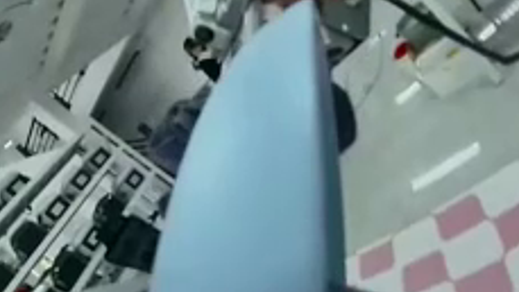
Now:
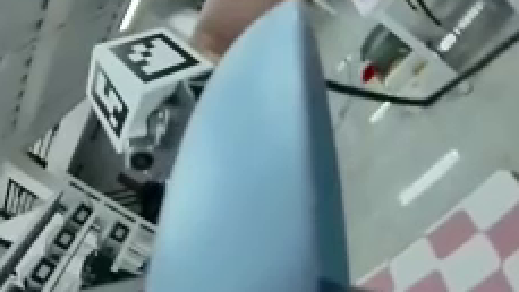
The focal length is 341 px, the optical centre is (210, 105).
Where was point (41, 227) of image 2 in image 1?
[60, 166]
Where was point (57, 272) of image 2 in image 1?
[71, 211]
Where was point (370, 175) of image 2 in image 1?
[387, 152]
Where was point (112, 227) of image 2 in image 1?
[127, 173]
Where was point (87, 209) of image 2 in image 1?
[105, 153]
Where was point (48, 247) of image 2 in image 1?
[64, 187]
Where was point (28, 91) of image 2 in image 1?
[58, 33]
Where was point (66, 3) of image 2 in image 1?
out of view
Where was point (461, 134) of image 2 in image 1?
[484, 124]
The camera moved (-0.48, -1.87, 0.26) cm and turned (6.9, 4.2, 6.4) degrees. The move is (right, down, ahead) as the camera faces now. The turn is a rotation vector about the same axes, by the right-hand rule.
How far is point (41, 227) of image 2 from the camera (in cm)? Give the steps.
Match in image 1: (60, 166)
Lens distortion: too large to triangulate
Depth ≈ 305.7 cm
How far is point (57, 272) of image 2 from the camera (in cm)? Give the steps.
Match in image 1: (71, 211)
Lens distortion: too large to triangulate
Depth ≈ 261.4 cm
